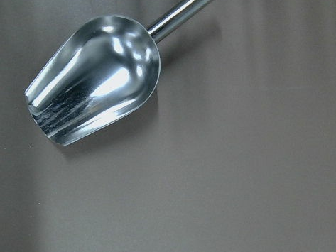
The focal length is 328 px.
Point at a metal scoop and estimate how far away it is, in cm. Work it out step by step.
Location: (93, 78)
Opposite edges: (89, 20), (157, 83)
Size in the image = sqrt((157 - 89)^2 + (83 - 20)^2) = 93 px
Actual size ≈ 9.1 cm
Depth = focal length * actual size / size in the image = 328 * 9.1 / 93 = 32.1 cm
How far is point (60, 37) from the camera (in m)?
0.357
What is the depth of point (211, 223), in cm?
37.1
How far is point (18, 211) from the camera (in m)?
0.358
